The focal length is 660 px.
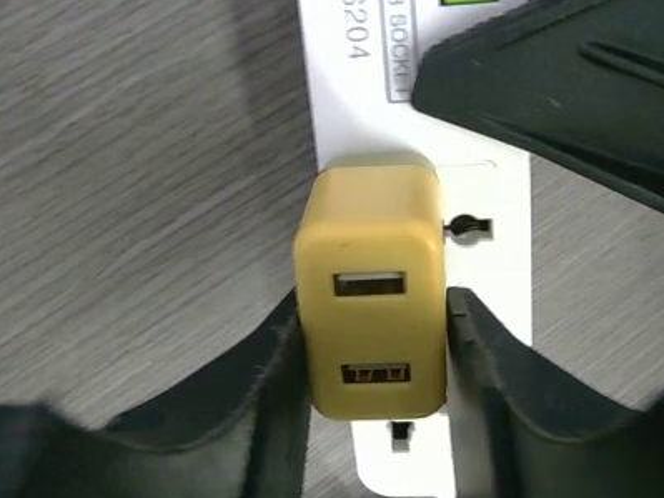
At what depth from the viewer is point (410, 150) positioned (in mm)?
147

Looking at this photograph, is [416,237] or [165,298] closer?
[416,237]

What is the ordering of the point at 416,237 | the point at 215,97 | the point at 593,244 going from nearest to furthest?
the point at 416,237 < the point at 215,97 < the point at 593,244

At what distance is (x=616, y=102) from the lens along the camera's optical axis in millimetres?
124

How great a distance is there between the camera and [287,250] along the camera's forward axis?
18.7cm

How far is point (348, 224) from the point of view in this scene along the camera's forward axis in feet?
0.378

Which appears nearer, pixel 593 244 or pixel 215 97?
pixel 215 97

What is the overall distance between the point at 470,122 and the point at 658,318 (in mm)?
154

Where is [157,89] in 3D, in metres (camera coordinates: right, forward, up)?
(-0.042, 0.162, 0.039)

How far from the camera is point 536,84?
0.127m

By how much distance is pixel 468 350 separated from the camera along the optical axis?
10.8 cm

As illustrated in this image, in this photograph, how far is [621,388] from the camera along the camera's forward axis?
249 millimetres

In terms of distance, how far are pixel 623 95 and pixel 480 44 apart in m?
0.030

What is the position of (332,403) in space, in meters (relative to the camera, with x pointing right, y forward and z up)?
(0.000, 0.130, -0.030)

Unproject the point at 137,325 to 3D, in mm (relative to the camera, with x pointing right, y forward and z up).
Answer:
(-51, 181, -20)

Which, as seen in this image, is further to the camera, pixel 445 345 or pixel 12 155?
pixel 12 155

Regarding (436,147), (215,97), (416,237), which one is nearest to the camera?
(416,237)

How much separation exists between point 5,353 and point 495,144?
13.2 centimetres

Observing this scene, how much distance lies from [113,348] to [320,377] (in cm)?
7.8

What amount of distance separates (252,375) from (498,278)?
0.273 feet

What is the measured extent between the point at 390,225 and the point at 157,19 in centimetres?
8.4

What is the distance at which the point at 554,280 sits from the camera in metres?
0.220

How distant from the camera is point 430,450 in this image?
18.0 centimetres
